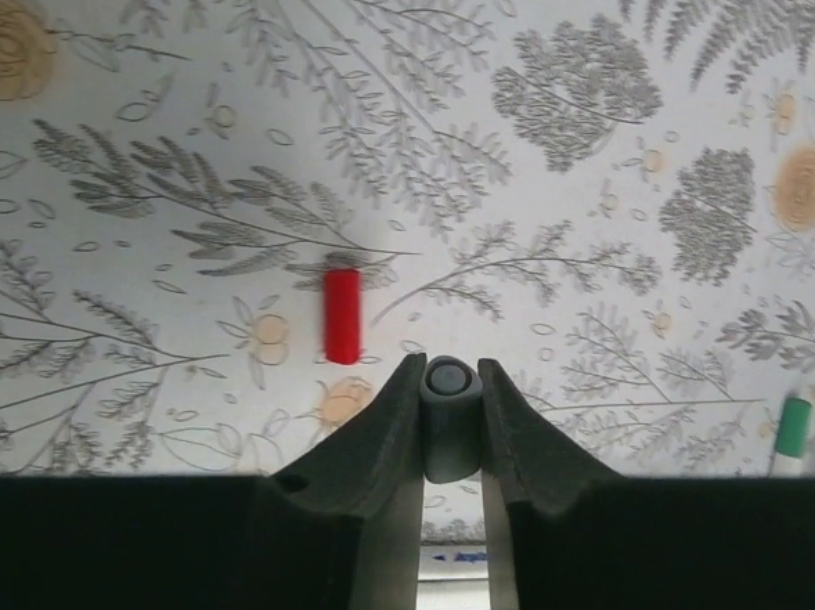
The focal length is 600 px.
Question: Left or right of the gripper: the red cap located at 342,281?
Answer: The red cap located at 342,281 is positioned to the gripper's left.

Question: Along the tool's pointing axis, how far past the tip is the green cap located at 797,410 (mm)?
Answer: The forward offset of the green cap located at 797,410 from the gripper's fingertips along the gripper's pointing direction is 76 millimetres.

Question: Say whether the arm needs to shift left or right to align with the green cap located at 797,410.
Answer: With the gripper as reference, the green cap located at 797,410 sits to the right.

